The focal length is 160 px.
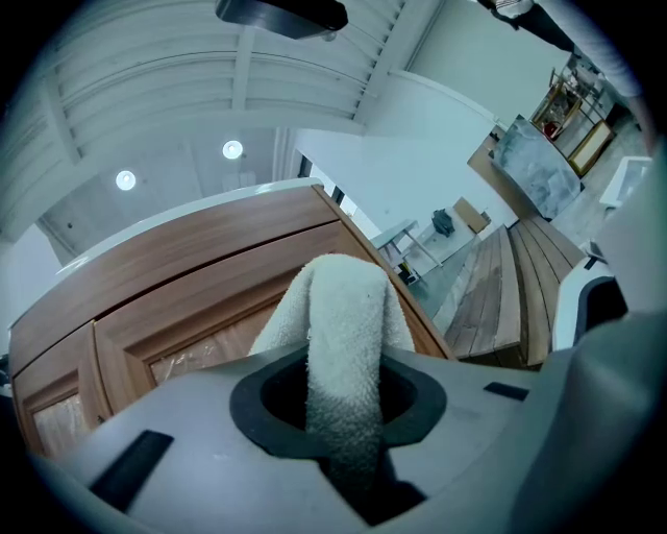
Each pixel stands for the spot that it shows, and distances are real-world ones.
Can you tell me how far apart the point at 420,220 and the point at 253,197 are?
2792 mm

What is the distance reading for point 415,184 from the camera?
87.01 inches

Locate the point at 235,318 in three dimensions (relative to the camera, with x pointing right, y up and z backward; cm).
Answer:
(-7.7, -4.1, -10.7)

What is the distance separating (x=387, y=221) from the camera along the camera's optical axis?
2.94m

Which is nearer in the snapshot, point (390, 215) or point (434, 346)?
point (434, 346)

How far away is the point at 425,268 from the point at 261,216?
111.35 inches

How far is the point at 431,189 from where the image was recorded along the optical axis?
2.03m

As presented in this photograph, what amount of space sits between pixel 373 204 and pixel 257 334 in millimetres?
3318

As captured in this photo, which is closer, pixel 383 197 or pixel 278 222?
pixel 278 222

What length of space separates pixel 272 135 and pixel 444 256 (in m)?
5.71

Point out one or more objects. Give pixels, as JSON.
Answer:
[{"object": "cloth", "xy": [344, 323]}]

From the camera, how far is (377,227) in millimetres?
3182

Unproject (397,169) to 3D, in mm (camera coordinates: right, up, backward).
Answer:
(1082, 1654, -2330)

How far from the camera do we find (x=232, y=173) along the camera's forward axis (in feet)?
14.49

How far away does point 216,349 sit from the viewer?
9.3 centimetres

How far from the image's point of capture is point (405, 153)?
2.09 metres

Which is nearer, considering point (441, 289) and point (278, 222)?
point (278, 222)

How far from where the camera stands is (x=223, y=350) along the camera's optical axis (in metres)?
0.10
